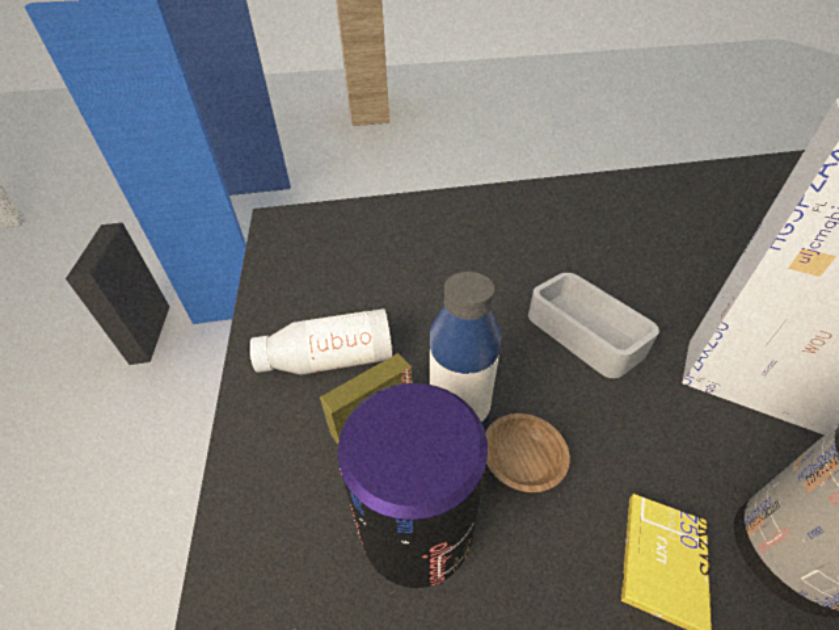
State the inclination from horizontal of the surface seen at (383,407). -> 0 deg
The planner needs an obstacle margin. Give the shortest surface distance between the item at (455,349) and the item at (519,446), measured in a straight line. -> 0.6 cm
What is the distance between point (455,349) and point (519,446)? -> 10.8 cm
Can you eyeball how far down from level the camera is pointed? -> 43 deg
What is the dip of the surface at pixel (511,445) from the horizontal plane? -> 0 deg
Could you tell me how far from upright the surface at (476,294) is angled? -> 89 deg
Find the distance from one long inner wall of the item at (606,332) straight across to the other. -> 4.7 cm
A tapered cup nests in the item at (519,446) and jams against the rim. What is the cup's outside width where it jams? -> 5.3 cm
